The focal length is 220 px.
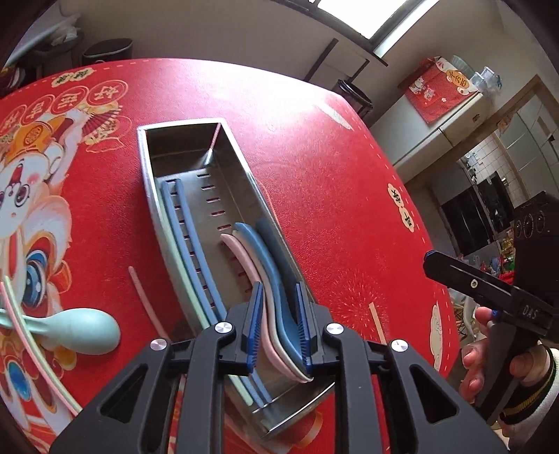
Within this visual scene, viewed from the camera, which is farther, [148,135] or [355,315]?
[355,315]

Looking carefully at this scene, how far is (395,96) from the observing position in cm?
143.5

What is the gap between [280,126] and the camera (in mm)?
318

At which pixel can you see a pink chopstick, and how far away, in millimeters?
[143,293], 142 millimeters

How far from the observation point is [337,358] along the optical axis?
0.222 feet

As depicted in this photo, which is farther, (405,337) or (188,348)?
(405,337)

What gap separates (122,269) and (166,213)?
0.211ft

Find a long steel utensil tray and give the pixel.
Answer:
(154, 164)

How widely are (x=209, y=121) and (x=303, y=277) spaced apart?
18.2cm

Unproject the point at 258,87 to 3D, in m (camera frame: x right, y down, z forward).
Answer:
(-0.038, -0.284, 0.352)

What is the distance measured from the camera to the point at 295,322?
16.7 cm

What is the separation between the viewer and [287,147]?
30.1 centimetres

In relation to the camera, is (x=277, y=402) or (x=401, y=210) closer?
(x=277, y=402)

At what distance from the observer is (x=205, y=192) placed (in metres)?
0.208

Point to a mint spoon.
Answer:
[84,328]

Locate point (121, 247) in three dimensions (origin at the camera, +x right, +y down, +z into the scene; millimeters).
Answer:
(-133, 13, 149)

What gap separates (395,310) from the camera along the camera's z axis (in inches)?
10.36

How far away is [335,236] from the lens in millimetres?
265

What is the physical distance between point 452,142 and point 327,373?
6.688 feet

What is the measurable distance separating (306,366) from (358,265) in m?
0.219
